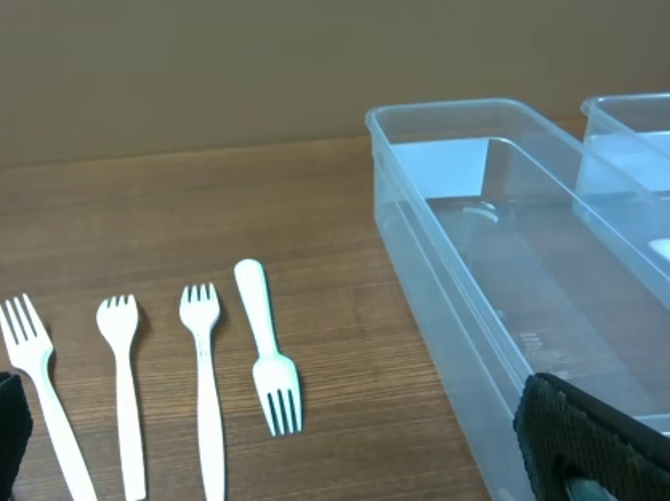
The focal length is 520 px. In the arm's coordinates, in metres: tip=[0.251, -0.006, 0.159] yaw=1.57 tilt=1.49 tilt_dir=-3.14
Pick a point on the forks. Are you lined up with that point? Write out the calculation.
Forks: pixel (205, 373)
Going straight down, the gripper lands: below the picture
Gap right in the picture ≈ -0.053 m
Gap up in the picture ≈ 0.165 m
Picture right, in the arm's axes = (cos(yaw), sin(yaw)) = (cos(1.57), sin(1.57)) = (0.001, 1.000)
Picture up, in the arm's axes = (-sin(yaw), cos(yaw)) = (-1.000, 0.001)
Move = gap right × picture right + gap up × picture up = -0.053 × (0.001, 1.000) + 0.165 × (-1.000, 0.001) = (-0.165, -0.053) m
New position = tip + move = (0.251, -0.006) + (-0.165, -0.053) = (0.086, -0.059) m
Distance to move = √((-0.165)² + (-0.053)²) = 0.173 m
Lined up (within 0.02 m)? 0.173 ≥ 0.02, so no
